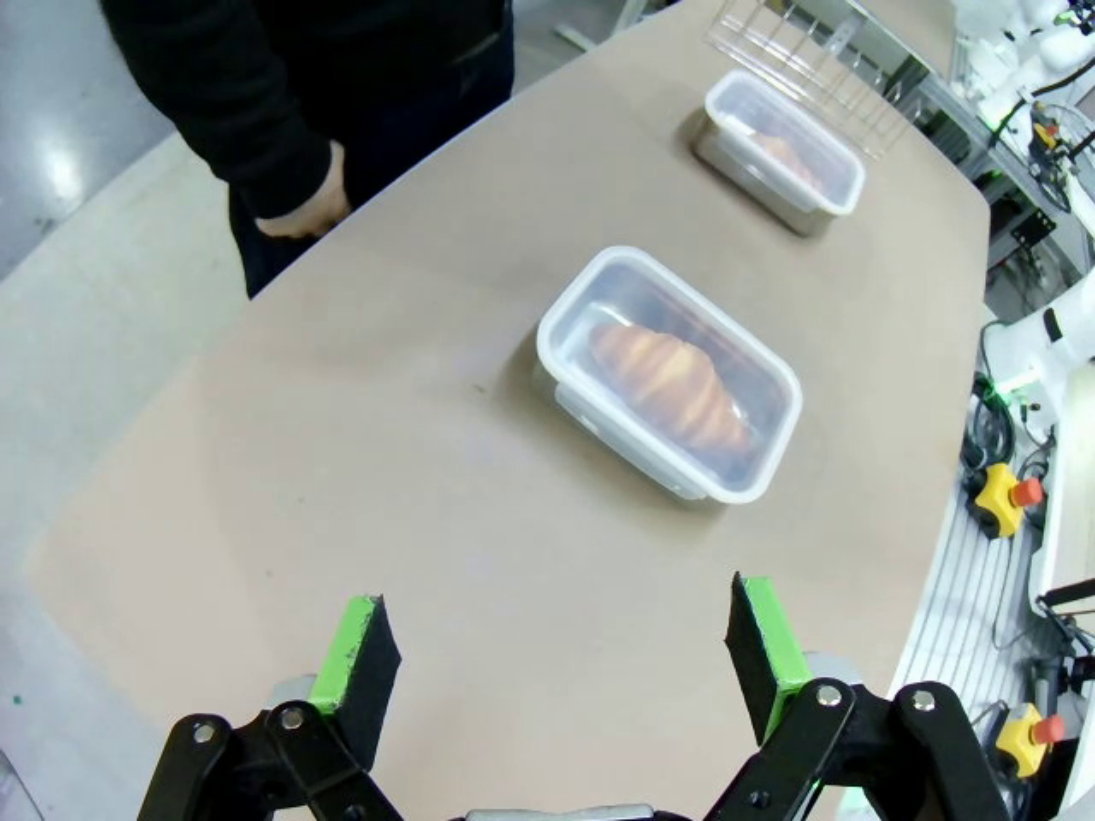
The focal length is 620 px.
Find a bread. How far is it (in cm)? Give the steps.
Pixel: (668, 380)
Opposite edges: (593, 329), (747, 436)
Size in pixels = sqrt((747 - 593)^2 + (436 - 329)^2) = 188 px
Real size ≈ 14.2 cm
Depth = focal length * real size / size in pixels = 620 * 14.2 / 188 = 46.8 cm
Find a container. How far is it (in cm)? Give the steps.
Pixel: (693, 401)
Opposite edges: (562, 296), (775, 467)
Size in pixels = sqrt((775 - 562)^2 + (467 - 296)^2) = 273 px
Real size ≈ 19.1 cm
Depth = focal length * real size / size in pixels = 620 * 19.1 / 273 = 43.4 cm
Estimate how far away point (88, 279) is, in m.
1.233
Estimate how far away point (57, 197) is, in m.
1.268
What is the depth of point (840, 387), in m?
0.546
